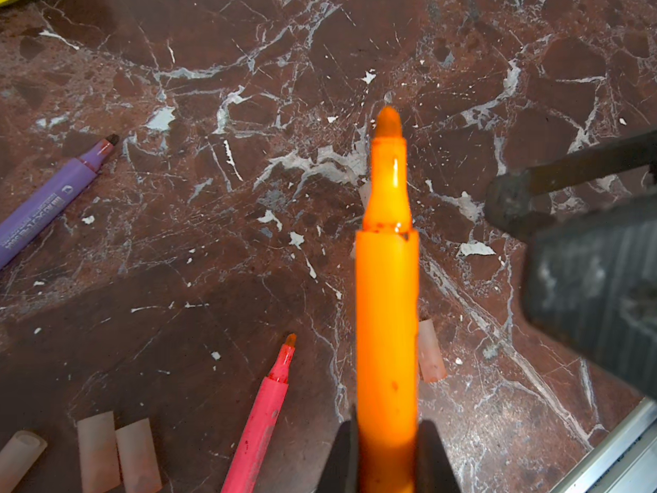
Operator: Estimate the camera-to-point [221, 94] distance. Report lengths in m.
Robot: 0.284 meters
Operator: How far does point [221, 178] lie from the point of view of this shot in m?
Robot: 0.266 meters
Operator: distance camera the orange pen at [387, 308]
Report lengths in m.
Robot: 0.078 meters
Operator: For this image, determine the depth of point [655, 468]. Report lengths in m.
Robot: 0.218 meters
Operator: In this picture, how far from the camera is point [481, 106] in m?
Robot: 0.291 meters
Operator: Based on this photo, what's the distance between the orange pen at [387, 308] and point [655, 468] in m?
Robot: 0.291 meters
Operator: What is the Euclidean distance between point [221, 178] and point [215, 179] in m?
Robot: 0.004 meters
